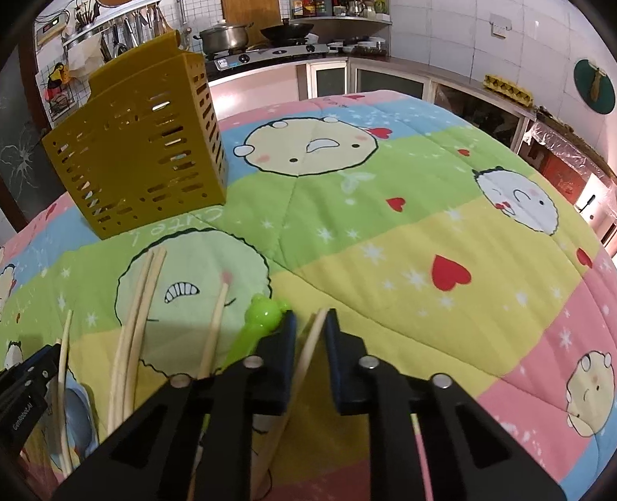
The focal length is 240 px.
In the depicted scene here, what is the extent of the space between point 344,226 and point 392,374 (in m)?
0.105

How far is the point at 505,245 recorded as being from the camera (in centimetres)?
13.3

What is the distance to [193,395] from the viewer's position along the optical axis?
62 mm

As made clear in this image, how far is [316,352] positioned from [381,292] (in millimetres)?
48

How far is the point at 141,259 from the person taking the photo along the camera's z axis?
6.11 inches

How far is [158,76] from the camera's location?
10.6 centimetres

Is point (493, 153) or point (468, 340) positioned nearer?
point (468, 340)

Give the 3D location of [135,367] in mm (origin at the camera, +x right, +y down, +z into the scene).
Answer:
(-103, 69, 104)

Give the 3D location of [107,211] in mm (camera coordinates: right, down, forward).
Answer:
(-187, -37, 165)

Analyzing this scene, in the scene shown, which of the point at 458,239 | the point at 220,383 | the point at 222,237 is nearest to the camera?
the point at 220,383

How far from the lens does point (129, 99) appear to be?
0.108m

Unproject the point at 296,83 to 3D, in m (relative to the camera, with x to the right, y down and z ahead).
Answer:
(-0.069, -0.929, 1.104)

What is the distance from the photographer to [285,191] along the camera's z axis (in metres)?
0.189

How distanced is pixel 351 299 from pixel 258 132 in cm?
23.6

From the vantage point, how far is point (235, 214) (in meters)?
0.180

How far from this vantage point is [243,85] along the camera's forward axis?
3.029 feet

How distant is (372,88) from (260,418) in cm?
155.3

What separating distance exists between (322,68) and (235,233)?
1.373 meters

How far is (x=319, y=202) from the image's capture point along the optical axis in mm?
176

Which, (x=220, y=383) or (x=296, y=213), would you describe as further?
(x=296, y=213)

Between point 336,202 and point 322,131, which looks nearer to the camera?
point 336,202

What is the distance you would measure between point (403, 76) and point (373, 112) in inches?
41.97

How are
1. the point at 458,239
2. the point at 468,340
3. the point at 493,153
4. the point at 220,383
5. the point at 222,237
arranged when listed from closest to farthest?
the point at 220,383
the point at 468,340
the point at 458,239
the point at 222,237
the point at 493,153
